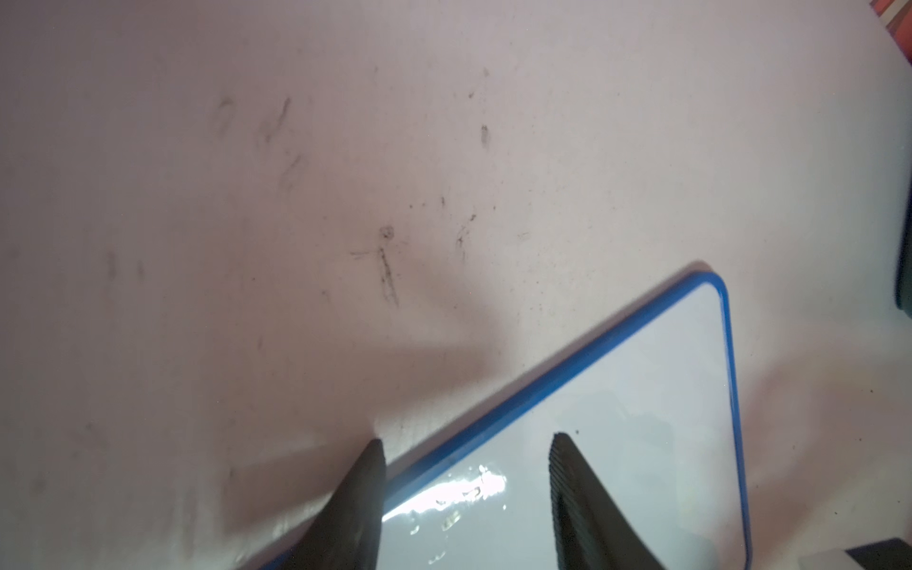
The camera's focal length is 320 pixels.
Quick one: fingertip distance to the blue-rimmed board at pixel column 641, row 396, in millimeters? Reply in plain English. 103mm, roughly.
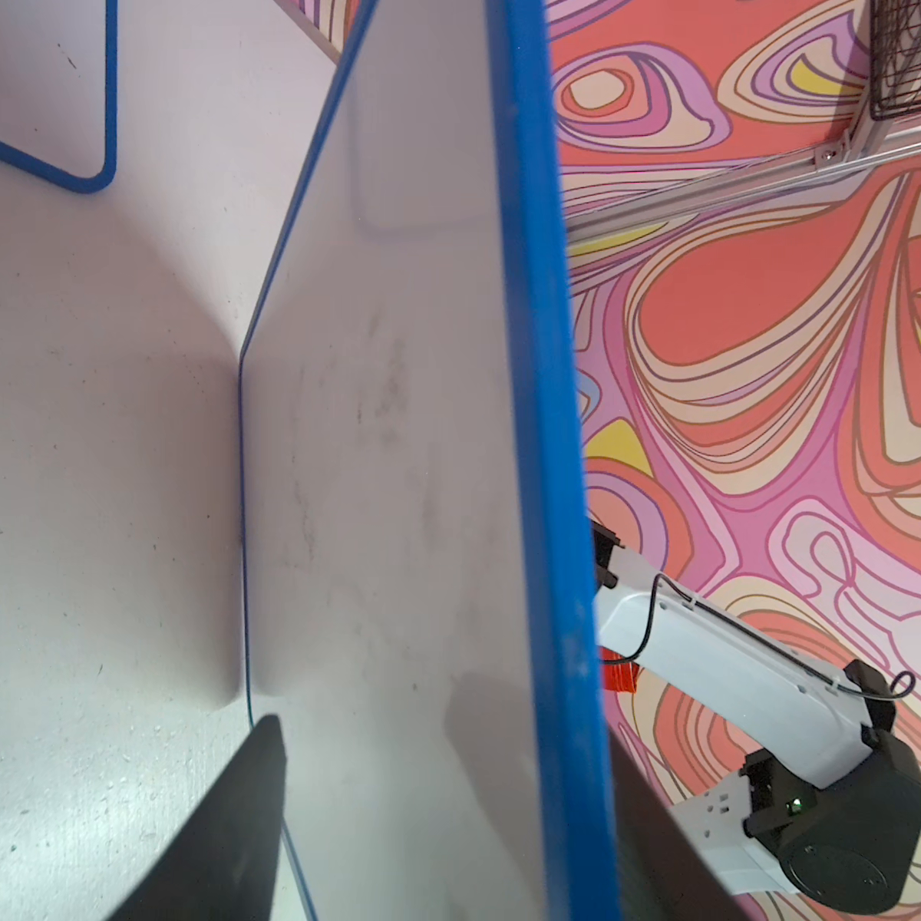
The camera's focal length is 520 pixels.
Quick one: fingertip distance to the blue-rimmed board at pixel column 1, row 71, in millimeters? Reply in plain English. 302mm, roughly.
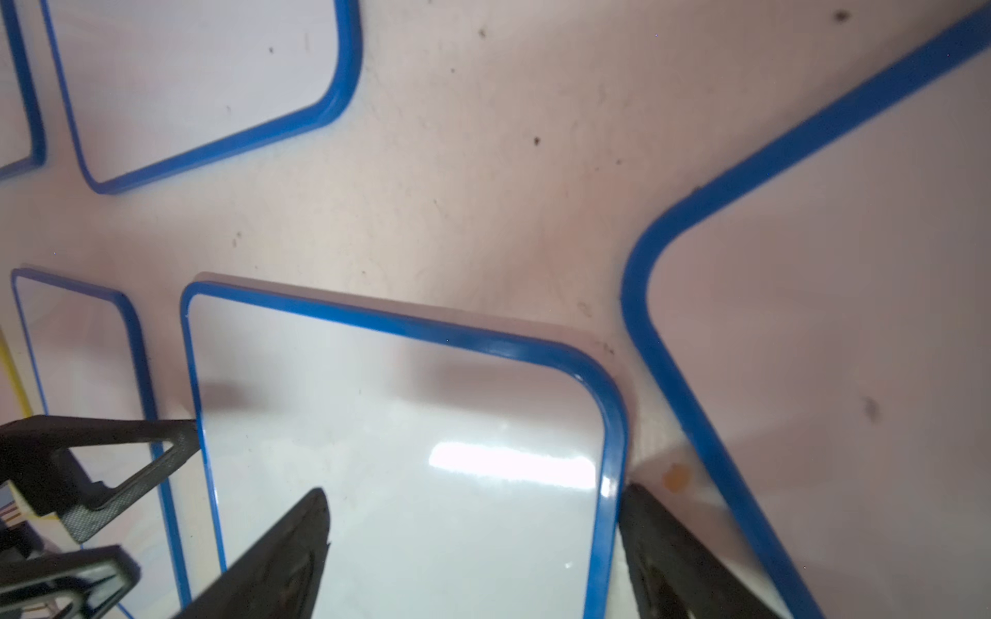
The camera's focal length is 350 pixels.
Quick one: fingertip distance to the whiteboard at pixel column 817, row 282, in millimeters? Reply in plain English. 94mm, roughly.
